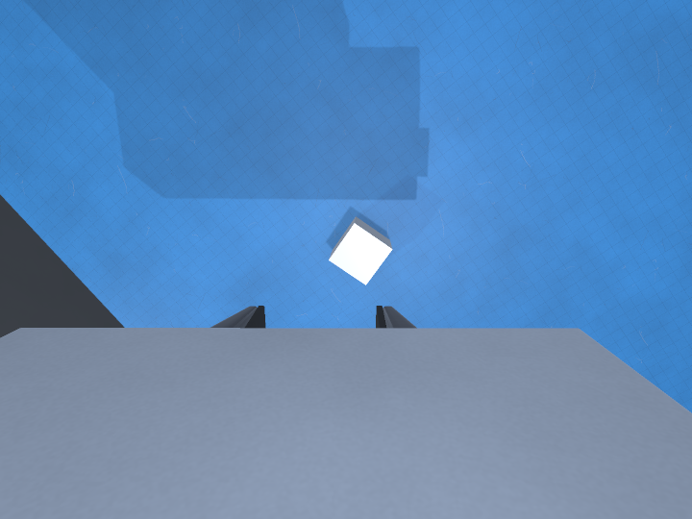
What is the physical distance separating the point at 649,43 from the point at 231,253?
0.304 m

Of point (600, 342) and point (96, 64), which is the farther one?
point (600, 342)

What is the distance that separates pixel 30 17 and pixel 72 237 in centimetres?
14.6

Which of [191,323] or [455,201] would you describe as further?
[191,323]

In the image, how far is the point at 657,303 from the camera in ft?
0.942

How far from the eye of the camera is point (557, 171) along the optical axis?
0.269m

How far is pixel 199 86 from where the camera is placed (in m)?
0.268

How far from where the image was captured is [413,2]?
24.9 centimetres

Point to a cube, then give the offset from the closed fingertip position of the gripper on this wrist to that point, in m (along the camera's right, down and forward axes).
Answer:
(360,251), offset (0.019, -0.027, 0.110)

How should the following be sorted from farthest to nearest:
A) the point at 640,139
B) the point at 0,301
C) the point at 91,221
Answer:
the point at 0,301
the point at 91,221
the point at 640,139

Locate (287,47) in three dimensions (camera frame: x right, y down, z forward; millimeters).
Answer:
(-37, -137, 259)

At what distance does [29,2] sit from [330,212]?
0.237 meters

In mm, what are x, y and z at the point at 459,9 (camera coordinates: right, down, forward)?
(70, -155, 249)

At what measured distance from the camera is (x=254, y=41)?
0.850 ft

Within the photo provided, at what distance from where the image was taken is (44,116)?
0.911ft

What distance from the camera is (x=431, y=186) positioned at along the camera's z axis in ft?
0.904

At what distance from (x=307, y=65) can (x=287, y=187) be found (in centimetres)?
8.0

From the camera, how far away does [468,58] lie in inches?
10.04
